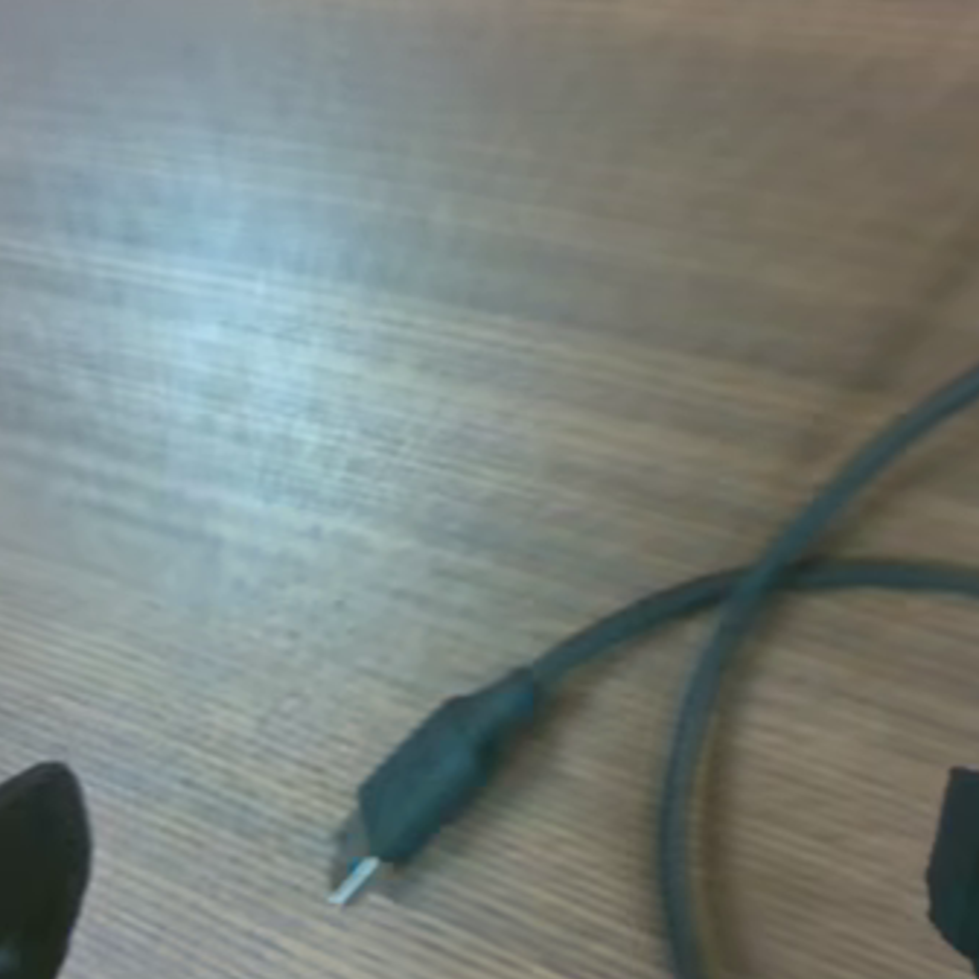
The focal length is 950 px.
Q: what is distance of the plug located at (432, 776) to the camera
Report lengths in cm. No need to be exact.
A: Approximately 15 centimeters.
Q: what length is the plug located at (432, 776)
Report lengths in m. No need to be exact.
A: It's about 0.05 meters long.
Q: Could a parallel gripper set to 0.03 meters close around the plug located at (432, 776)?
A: yes
